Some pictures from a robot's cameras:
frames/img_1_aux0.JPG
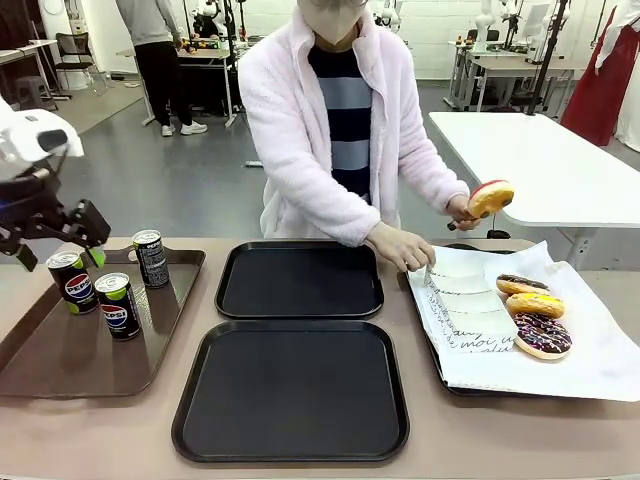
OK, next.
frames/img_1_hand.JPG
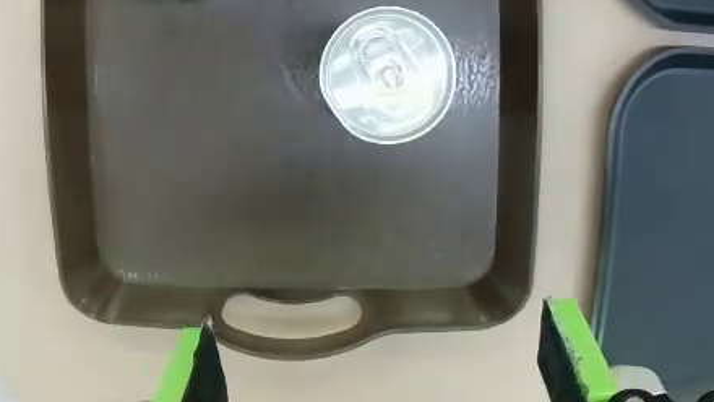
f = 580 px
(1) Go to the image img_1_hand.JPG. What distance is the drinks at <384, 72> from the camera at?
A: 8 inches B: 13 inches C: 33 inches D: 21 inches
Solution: A: 8 inches
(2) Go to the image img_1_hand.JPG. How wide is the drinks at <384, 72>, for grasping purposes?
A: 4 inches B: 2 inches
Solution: B: 2 inches
